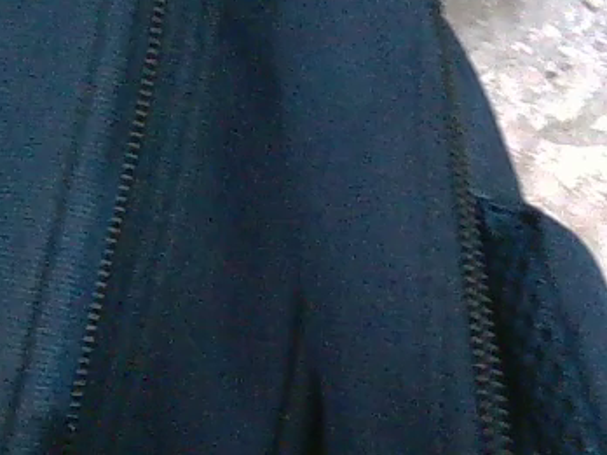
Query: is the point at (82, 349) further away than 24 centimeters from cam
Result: nope
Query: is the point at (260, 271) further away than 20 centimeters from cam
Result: nope
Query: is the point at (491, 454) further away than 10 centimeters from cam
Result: nope
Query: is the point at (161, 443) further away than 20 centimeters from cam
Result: nope
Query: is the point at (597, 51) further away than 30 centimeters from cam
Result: nope
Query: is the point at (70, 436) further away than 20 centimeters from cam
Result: nope
